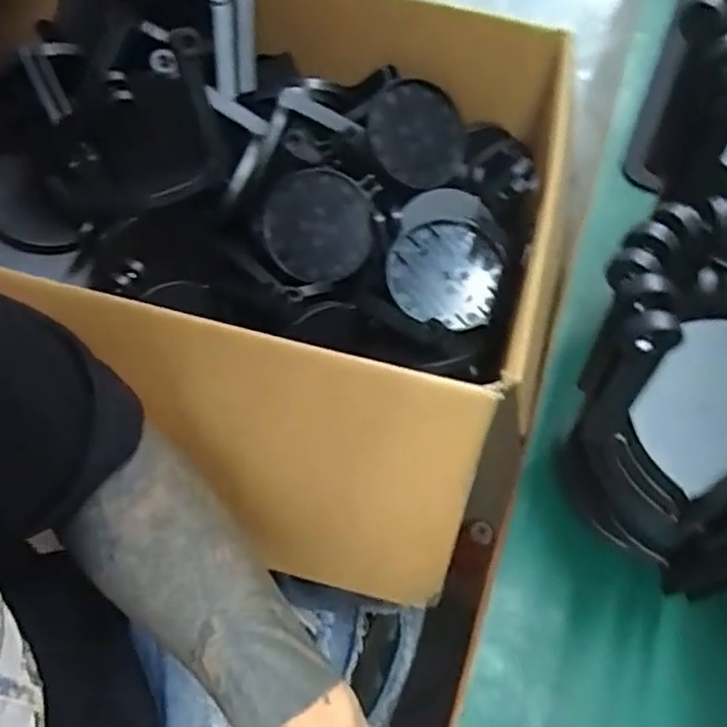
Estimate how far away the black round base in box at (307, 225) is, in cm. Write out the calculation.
Edges: (255, 228), (374, 228)
Real span ≈ 10.8 cm
Span in pixels = 374 − 255 = 119 px
Focal length ≈ 660 px
Distance from the camera = focal length × real span / span in pixels = 660 × 10.8 / 119 = 59.9 cm
